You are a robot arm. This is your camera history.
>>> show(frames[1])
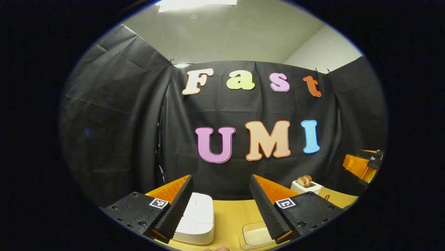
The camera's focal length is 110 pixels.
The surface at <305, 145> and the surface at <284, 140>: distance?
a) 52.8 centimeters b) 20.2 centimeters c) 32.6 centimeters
b) 20.2 centimeters
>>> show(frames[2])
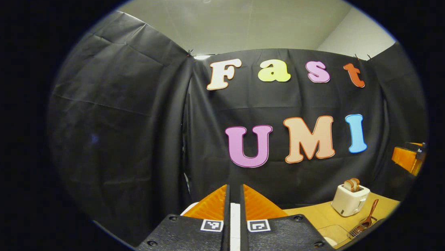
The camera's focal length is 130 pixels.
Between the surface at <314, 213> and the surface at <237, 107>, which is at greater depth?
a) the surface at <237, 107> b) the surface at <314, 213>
a) the surface at <237, 107>
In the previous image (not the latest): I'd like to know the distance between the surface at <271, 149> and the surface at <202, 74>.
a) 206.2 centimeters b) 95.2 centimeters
b) 95.2 centimeters
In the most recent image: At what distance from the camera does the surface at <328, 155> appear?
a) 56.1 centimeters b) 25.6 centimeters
a) 56.1 centimeters
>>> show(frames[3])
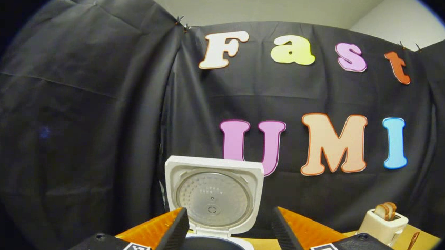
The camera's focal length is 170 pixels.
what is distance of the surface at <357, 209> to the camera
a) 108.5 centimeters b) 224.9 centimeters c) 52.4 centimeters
c) 52.4 centimeters
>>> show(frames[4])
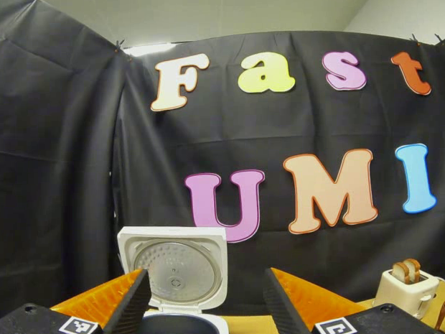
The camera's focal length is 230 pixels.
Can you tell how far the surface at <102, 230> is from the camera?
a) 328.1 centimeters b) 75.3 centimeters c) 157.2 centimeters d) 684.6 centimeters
b) 75.3 centimeters
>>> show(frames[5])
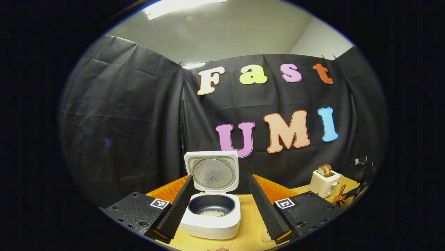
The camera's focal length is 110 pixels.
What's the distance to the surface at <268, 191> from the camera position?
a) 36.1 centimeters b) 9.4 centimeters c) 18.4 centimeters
b) 9.4 centimeters
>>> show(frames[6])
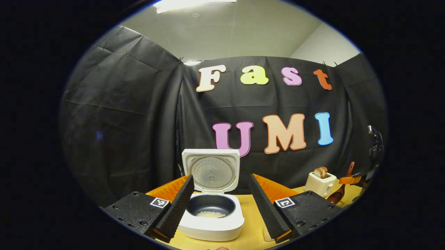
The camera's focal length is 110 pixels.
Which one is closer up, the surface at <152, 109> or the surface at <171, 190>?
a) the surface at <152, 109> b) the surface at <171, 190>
b) the surface at <171, 190>
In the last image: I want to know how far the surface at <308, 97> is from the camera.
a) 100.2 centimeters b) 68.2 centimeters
b) 68.2 centimeters
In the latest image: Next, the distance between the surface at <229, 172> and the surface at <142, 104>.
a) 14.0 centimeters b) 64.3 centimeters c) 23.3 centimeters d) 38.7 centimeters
b) 64.3 centimeters
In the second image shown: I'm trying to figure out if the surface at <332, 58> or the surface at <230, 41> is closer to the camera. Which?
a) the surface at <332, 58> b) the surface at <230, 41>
a) the surface at <332, 58>
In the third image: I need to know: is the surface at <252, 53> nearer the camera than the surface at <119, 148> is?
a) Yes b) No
b) No
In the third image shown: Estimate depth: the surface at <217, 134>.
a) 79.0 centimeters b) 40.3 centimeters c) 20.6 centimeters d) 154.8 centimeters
a) 79.0 centimeters
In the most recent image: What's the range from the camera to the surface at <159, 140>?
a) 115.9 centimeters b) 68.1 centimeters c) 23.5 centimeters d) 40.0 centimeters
b) 68.1 centimeters
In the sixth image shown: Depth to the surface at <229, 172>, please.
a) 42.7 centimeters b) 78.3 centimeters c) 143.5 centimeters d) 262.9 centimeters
a) 42.7 centimeters
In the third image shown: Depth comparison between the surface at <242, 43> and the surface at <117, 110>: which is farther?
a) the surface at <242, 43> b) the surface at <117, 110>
a) the surface at <242, 43>
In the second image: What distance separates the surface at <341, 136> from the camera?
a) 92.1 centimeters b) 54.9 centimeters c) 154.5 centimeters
b) 54.9 centimeters
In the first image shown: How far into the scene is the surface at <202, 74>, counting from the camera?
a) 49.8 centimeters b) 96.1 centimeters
b) 96.1 centimeters
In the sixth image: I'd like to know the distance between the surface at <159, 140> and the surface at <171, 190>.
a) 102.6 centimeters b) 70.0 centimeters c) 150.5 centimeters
b) 70.0 centimeters
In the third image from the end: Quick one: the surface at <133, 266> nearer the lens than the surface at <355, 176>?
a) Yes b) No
a) Yes
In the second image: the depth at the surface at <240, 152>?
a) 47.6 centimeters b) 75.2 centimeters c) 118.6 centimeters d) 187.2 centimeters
b) 75.2 centimeters
